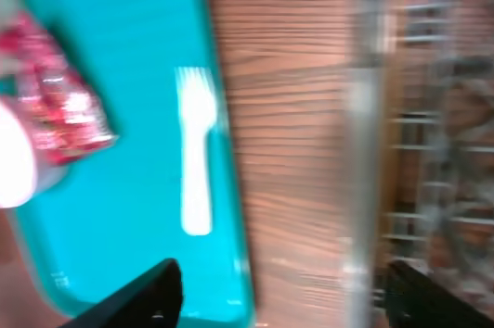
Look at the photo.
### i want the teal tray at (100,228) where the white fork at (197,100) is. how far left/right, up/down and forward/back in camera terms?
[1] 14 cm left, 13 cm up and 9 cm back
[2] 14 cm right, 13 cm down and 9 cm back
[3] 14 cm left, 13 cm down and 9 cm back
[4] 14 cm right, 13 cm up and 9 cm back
4

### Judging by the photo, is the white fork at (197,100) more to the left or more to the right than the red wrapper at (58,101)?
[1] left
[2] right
2

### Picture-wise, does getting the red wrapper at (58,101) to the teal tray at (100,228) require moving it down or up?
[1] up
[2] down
2

